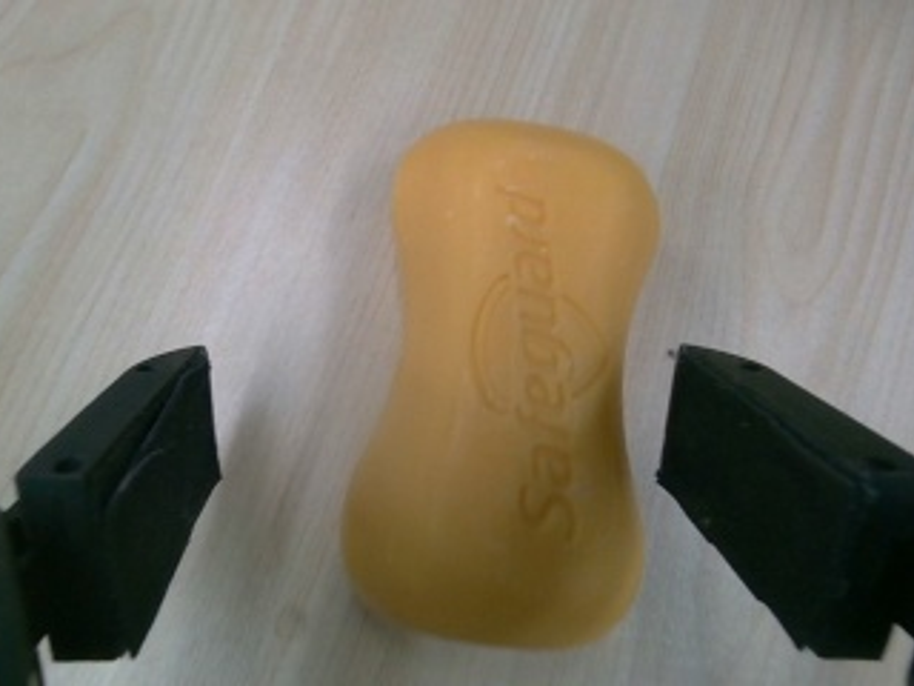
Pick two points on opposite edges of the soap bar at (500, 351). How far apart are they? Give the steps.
Physical span ≈ 9.1 cm
Edge pixels: (487, 645), (511, 120)
Span in pixels = √((511 − 487)² + (645 − 120)²) = 526 px
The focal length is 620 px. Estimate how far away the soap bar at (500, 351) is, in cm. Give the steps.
Depth = focal length × physical span ÷ span in pixels = 620 × 9.1 ÷ 526 = 10.7 cm
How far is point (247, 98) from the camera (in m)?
0.141
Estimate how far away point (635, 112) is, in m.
0.148
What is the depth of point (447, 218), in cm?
10.8
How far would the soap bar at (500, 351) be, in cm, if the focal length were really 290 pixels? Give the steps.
Depth = focal length × physical span ÷ span in pixels = 290 × 9.1 ÷ 526 = 5.0 cm
